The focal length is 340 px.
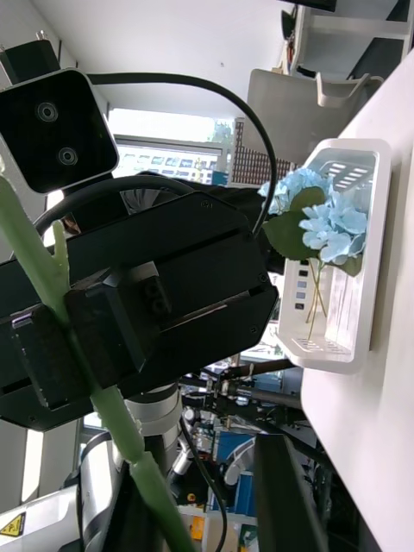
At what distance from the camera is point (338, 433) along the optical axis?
2.092 ft

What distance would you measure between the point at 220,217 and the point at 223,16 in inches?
127.30

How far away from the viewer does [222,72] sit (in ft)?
11.00

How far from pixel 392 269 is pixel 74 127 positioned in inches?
19.78

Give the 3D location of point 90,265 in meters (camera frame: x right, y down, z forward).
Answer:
(-0.041, -0.004, 0.123)

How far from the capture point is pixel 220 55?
10.174 ft

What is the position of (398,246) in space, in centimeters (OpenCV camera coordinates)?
(29.1, -4.6, 49.8)

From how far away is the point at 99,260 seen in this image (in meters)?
0.12

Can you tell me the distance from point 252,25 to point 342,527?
3.61 meters

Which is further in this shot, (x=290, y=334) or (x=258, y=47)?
(x=258, y=47)

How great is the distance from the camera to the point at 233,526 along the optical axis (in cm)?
395.2

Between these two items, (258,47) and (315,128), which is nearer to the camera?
(315,128)

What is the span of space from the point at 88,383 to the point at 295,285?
0.74m

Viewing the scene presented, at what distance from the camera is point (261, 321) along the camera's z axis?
0.442ft

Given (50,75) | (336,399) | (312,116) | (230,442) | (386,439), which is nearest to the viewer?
(50,75)

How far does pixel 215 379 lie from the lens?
1.24 meters

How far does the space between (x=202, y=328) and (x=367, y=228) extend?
0.47 m

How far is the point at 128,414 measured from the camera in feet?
0.24

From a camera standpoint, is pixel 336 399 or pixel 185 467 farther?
pixel 185 467

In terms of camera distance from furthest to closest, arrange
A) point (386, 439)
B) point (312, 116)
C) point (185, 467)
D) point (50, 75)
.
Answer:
point (185, 467)
point (312, 116)
point (386, 439)
point (50, 75)

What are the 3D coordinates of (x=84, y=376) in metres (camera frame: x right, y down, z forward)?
(-0.024, 0.020, 0.067)

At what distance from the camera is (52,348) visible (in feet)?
0.21
